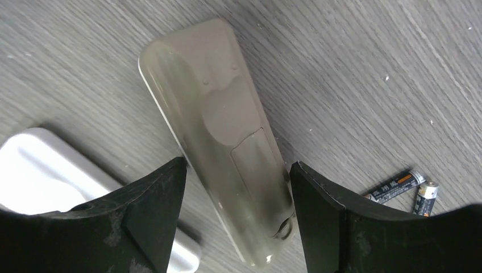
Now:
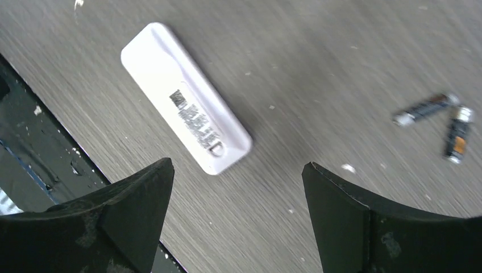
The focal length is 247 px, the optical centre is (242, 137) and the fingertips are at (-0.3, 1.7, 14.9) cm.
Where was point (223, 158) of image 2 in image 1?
out of view
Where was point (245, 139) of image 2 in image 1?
[190, 255]
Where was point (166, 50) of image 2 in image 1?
[51, 174]
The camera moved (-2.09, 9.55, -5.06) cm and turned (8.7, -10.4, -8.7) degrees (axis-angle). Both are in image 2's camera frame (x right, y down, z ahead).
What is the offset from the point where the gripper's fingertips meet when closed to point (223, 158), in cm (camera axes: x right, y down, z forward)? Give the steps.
In image 1: out of view, so can't triangulate
Depth by eye ~ 20.3 cm
Right of the camera = (x - centre x) * depth / focal length = (223 - 242) * 20.3 / 247 = -1.6 cm
Down from the camera = (y - centre y) * depth / focal length = (158 - 137) * 20.3 / 247 = 1.7 cm
Offset = (right, down, depth) - fingertips = (-1.6, 1.7, 20.3) - (-0.3, 1.7, 14.9) = (-1.3, 0.0, 5.4) cm
Between the fingers? no
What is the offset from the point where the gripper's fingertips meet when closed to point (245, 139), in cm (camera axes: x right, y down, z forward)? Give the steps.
In image 1: (190, 255)
Lens distortion: small
With the camera's turn undone = (190, 255) rotated by (-8.7, 10.4, 8.7) degrees = (212, 294)
Shift in y = 294 - 139 = 155 px
Pixels from centre = 294 - 137 = 157 px
Depth = (focal length * move down - pixels from centre * move ahead) / shift = (247 * 9.55 - 157 * (-5.06)) / 155 = (2358.85 - (-794.42)) / 155 = 3153.27 / 155 = 20.3 cm
Right of the camera = (x - centre x) * depth / focal length = (245 - 242) * 20.3 / 247 = 0.2 cm
Down from the camera = (y - centre y) * depth / focal length = (139 - 137) * 20.3 / 247 = 0.2 cm
Offset = (right, down, depth) - fingertips = (0.2, 0.2, 20.3) - (-0.3, 1.7, 14.9) = (0.5, -1.5, 5.4) cm
Between the fingers? no
